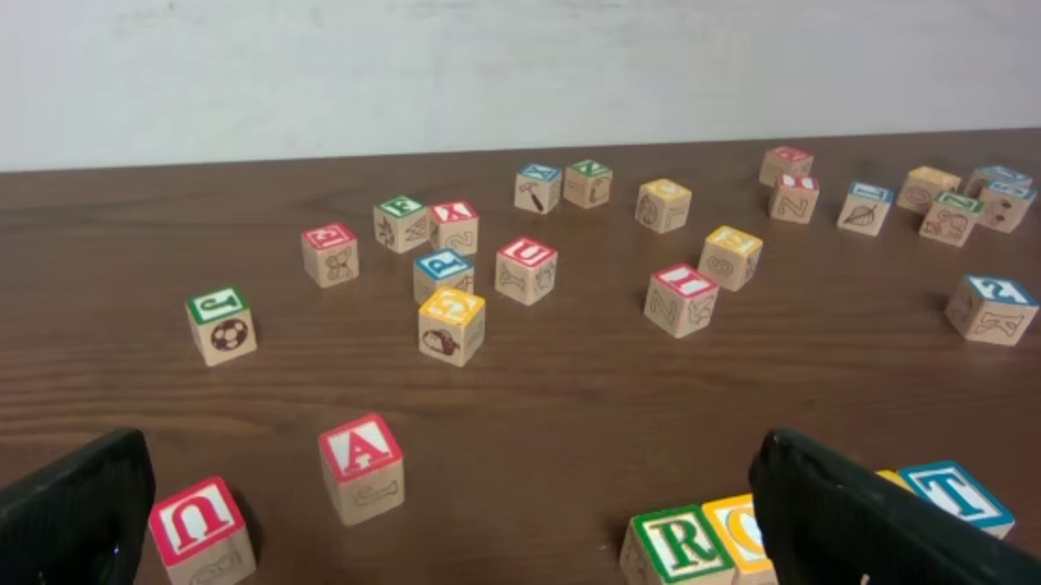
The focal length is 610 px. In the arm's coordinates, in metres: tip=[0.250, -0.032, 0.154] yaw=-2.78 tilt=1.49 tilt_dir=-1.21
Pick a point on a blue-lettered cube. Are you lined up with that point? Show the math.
Blue-lettered cube: pixel (942, 482)
Spot straight below the gripper: below the picture
Error right in the picture ~ 0.210 m
Error up in the picture ~ 0.102 m
Picture right, in the arm's axes = (cos(yaw), sin(yaw)) = (cos(-2.78), sin(-2.78)) = (-0.935, -0.354)
Picture up, in the arm's axes = (-sin(yaw), cos(yaw)) = (0.354, -0.935)
Move = error right * picture right + error up * picture up = 0.210 * (-0.935, -0.354) + 0.102 * (0.354, -0.935) = (-0.160, -0.170) m
Target = tip + move = (0.250, -0.032) + (-0.160, -0.170) = (0.090, -0.202) m
Length of the move = sqrt((-0.160)**2 + (-0.170)**2) = 0.233 m
Lined up (within 0.02 m)? 0.233 >= 0.02, so no
